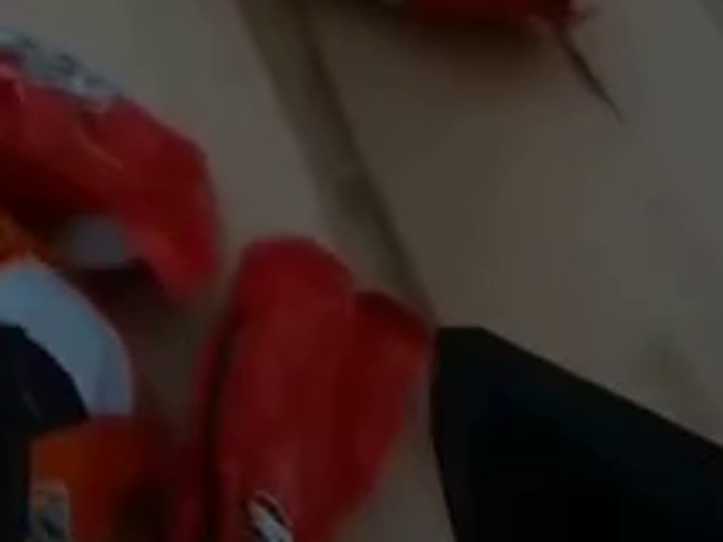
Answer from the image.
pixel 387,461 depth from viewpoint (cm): 15.1
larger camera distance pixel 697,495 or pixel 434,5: pixel 434,5
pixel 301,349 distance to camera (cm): 14.2
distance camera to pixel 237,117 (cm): 17.8
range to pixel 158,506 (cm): 13.5
